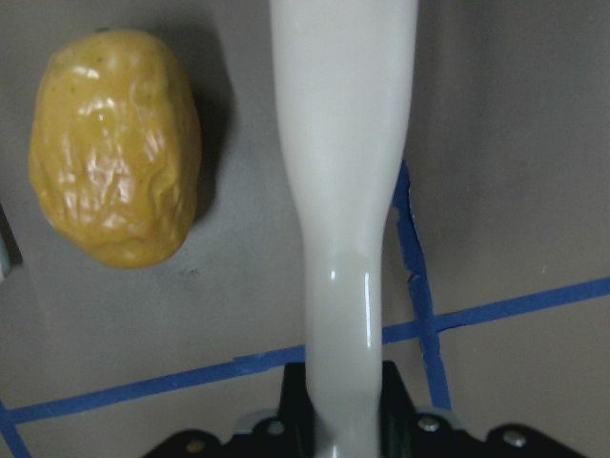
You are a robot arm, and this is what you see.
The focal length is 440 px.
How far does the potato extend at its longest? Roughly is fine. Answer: 9 centimetres
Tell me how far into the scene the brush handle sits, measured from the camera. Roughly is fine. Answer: 13 centimetres
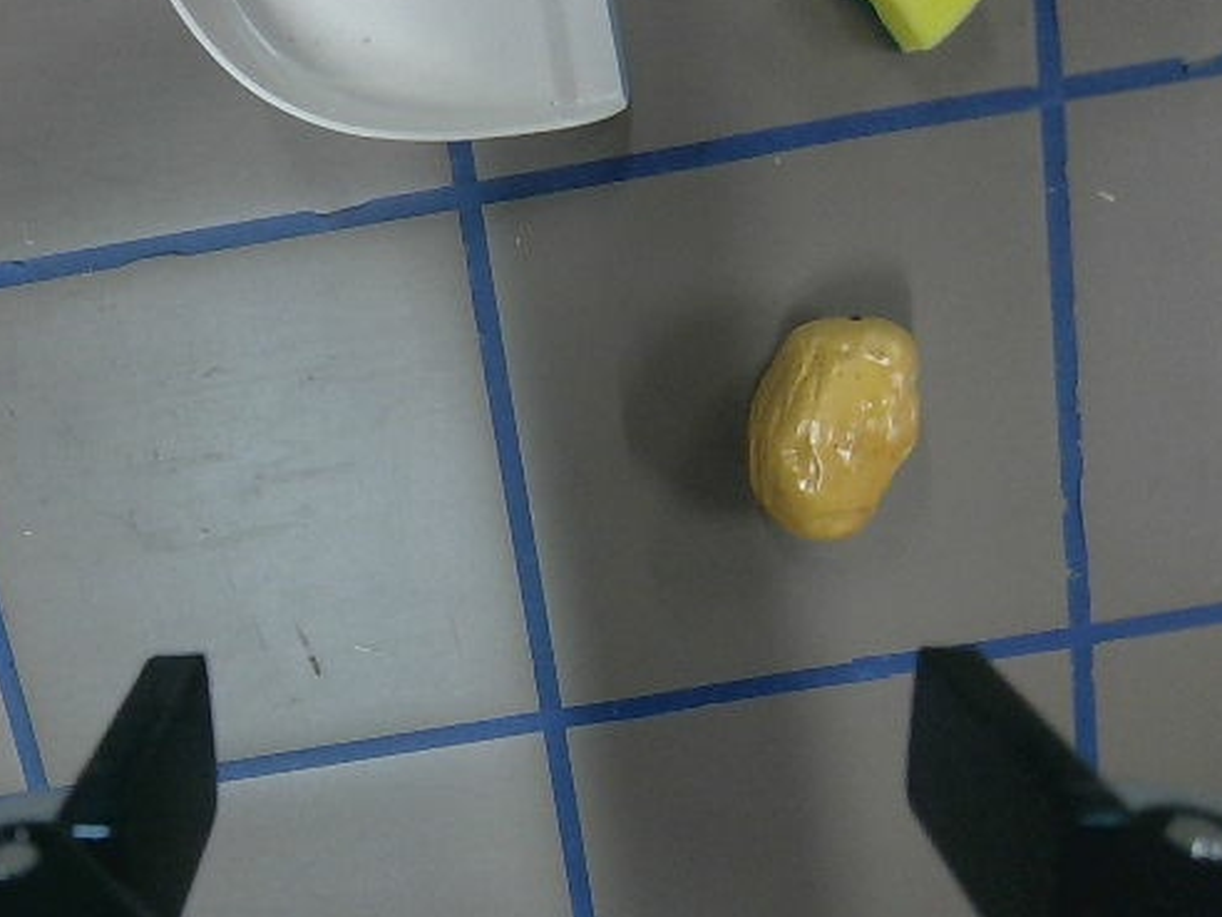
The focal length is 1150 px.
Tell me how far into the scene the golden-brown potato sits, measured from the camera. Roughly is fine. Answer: 44 centimetres
